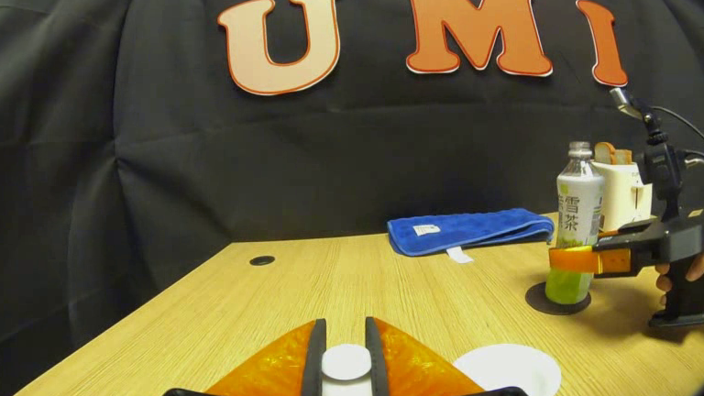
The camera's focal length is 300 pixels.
> What depth does the camera see the point at [485, 186] at?
0.623 m
> Checking: how far is the white teacup lid located at [346, 362] from my camera right now?
0.101 m
> How far away does the folded blue towel located at [469, 227] sit from the point where this was shot?
0.587 m
